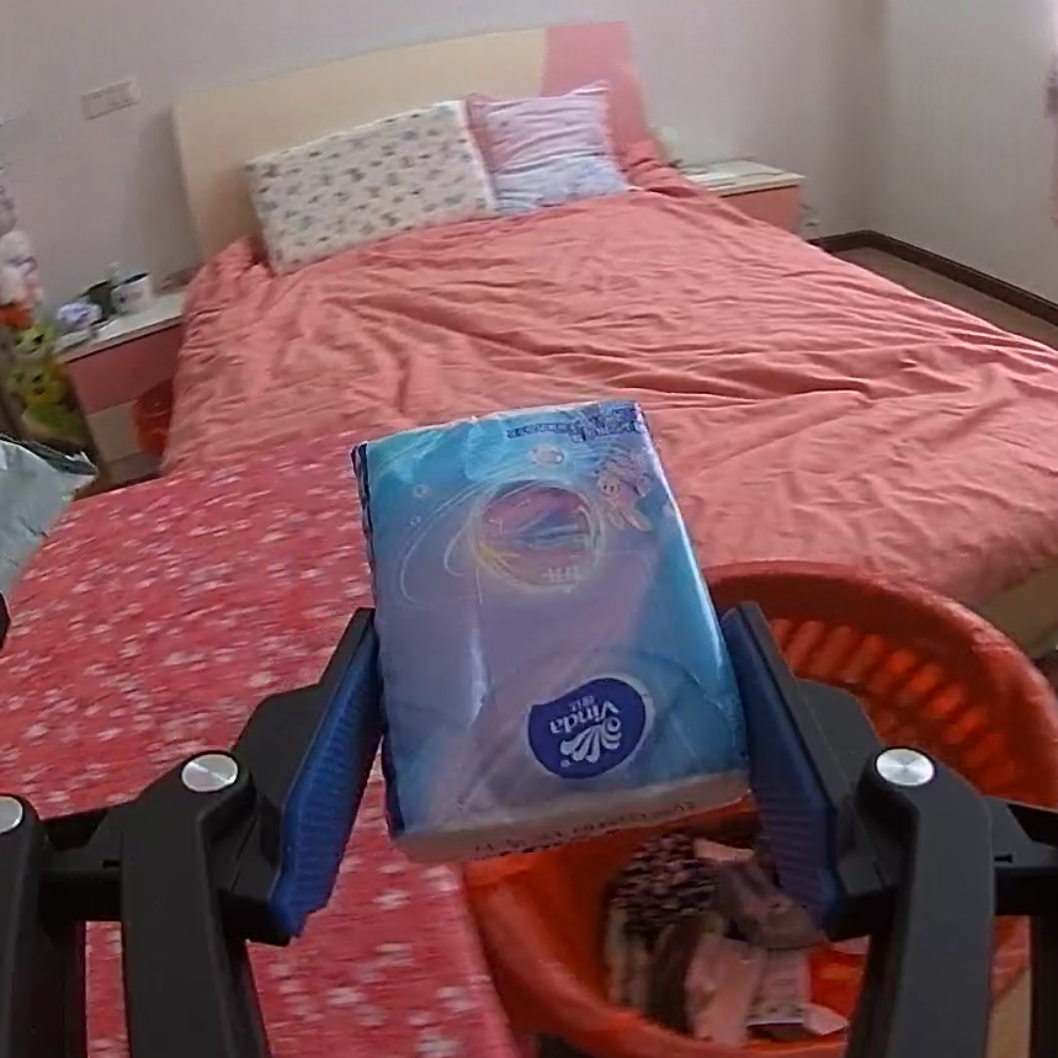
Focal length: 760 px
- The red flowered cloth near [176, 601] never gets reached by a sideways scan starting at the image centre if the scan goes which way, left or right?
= right
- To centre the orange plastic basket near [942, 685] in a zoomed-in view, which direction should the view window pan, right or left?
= right
